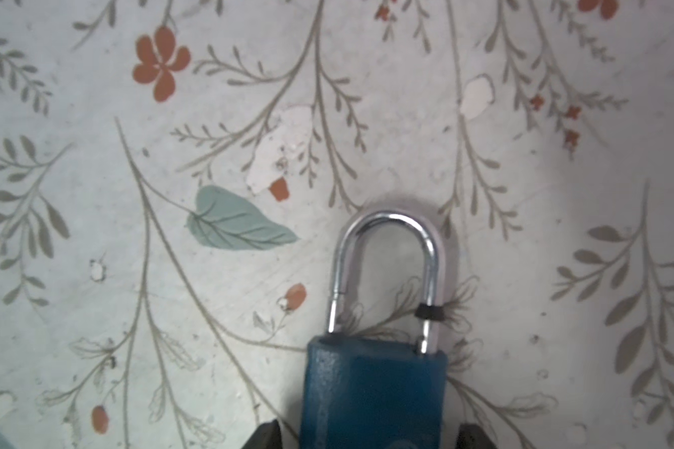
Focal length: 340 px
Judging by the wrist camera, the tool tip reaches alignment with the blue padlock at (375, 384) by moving up.
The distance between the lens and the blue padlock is 3 in.
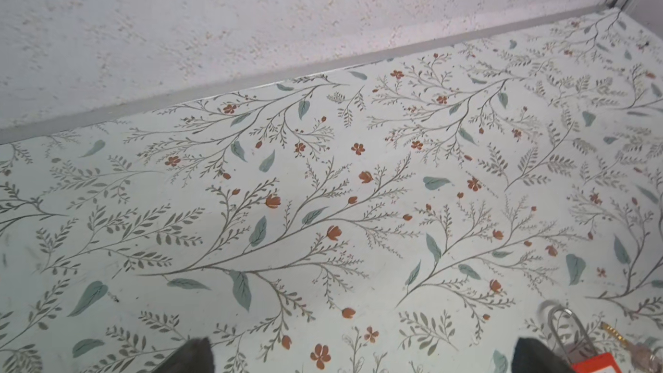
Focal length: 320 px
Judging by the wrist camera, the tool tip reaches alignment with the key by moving down.
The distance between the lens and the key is 11 in.
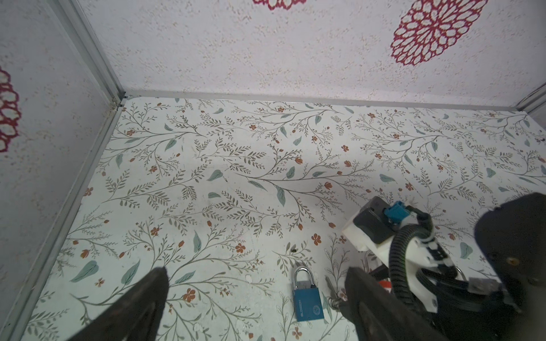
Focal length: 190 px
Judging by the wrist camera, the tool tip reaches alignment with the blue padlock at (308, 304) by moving down.
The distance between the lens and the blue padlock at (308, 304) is 10 in.
